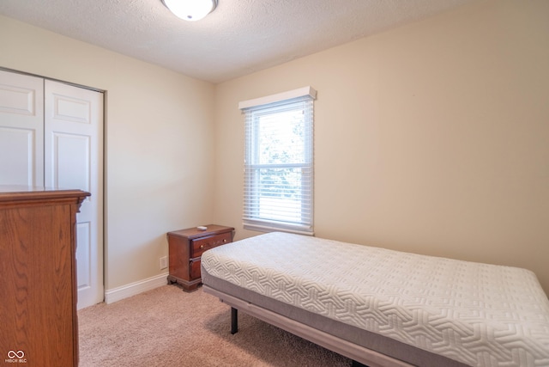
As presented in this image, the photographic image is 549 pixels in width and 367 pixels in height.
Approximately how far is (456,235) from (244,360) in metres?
1.74

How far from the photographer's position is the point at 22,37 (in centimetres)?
200

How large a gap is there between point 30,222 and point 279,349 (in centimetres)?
165

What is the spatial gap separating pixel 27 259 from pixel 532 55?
2.82 metres

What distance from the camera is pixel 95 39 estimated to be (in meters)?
2.26

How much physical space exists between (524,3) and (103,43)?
3277 mm

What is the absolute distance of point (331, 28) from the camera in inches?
82.2

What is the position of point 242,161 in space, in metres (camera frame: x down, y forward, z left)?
(-0.28, 3.12, 0.40)

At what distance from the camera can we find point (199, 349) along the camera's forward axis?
179 centimetres

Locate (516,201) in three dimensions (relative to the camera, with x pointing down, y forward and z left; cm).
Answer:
(12, 166, -160)

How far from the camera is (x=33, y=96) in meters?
2.08

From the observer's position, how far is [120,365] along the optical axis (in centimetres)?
164

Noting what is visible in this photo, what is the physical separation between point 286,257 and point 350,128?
1.31 m

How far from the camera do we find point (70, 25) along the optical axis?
2033 mm

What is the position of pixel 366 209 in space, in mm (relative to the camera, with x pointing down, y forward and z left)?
(229, 2234, -819)

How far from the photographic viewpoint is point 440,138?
1898mm

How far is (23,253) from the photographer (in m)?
0.85

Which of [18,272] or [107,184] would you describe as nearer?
[18,272]

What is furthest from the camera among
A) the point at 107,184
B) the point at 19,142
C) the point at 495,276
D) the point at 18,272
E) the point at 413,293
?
the point at 107,184

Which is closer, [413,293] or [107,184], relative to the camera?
[413,293]

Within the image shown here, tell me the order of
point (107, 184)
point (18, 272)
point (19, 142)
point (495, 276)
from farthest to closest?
point (107, 184) → point (19, 142) → point (495, 276) → point (18, 272)

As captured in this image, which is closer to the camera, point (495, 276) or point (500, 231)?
point (495, 276)

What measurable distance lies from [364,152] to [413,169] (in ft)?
1.35
